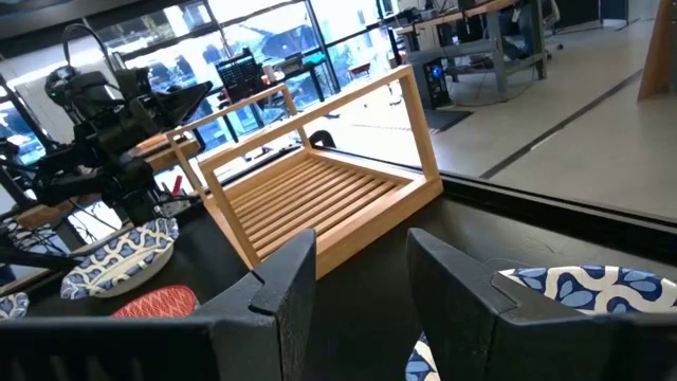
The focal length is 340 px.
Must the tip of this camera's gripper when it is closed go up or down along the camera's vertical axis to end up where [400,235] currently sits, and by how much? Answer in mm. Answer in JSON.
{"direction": "down", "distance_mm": 35}

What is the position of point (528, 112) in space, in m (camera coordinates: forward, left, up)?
(2.859, -1.562, 0.646)

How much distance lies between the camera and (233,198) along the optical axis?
2.406 feet

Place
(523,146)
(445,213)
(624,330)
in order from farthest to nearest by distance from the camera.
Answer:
(523,146) → (445,213) → (624,330)

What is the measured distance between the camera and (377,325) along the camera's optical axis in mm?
306

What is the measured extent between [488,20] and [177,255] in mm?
3702

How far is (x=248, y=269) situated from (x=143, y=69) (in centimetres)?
34.4

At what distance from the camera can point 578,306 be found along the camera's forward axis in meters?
0.224

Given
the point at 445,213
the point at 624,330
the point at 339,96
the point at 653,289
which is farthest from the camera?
the point at 445,213

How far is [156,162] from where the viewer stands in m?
0.653

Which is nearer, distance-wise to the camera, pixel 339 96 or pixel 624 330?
pixel 624 330

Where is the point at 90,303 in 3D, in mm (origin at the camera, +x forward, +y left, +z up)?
(519, 379, -171)

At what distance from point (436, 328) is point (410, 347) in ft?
0.695

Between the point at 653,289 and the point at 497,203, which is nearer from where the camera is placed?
the point at 653,289

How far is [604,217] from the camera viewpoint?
0.300m

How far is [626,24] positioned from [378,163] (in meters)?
5.181

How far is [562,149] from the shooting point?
219.3cm

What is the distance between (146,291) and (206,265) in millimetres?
91

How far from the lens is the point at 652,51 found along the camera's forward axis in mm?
2348

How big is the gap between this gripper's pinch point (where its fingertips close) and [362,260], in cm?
29.3

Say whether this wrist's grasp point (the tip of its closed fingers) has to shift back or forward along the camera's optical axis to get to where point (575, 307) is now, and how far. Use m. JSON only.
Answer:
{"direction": "forward", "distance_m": 0.116}

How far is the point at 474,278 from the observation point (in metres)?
0.072

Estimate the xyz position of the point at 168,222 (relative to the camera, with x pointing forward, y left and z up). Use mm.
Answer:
(587, 293, -55)

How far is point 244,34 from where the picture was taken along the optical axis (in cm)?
413.0

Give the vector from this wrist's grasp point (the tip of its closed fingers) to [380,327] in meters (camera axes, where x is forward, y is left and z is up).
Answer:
(0.193, -0.024, -0.101)

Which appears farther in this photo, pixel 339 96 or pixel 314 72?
pixel 314 72

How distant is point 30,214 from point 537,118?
9.994 feet
